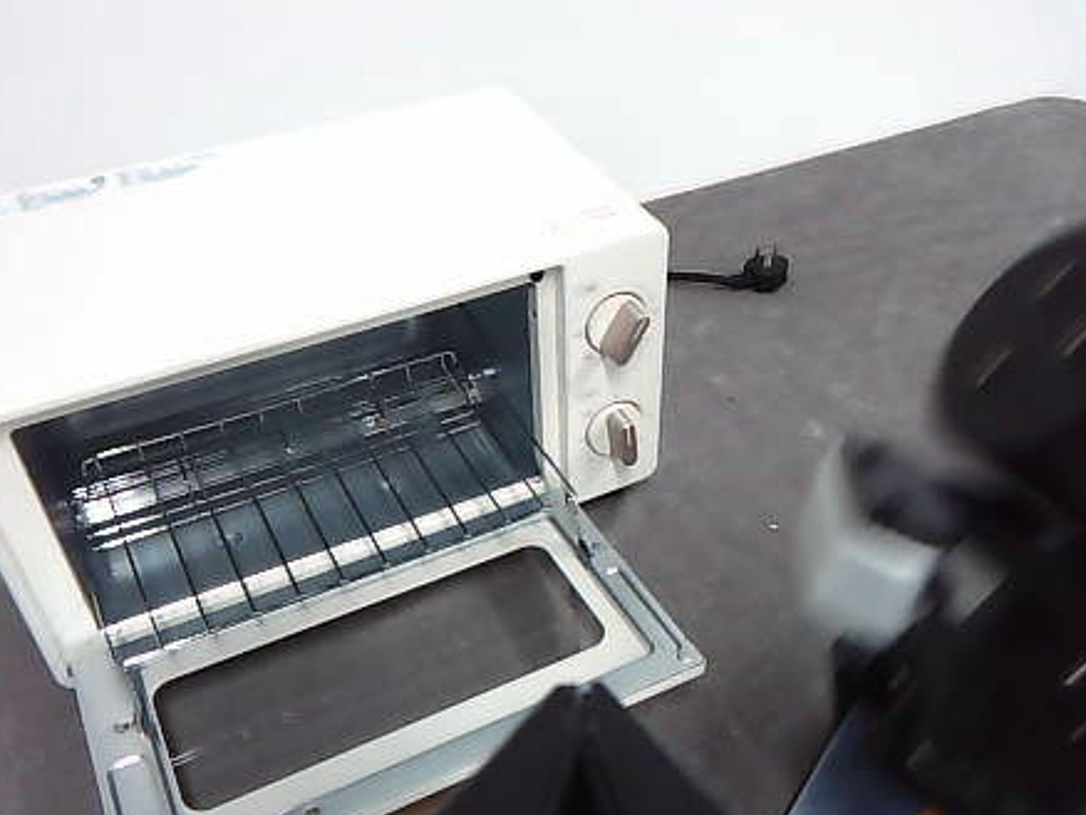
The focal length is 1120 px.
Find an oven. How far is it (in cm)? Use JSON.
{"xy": [281, 405], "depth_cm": 72.8}
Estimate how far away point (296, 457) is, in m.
0.707
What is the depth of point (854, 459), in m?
0.339
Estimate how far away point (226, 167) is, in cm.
64.5
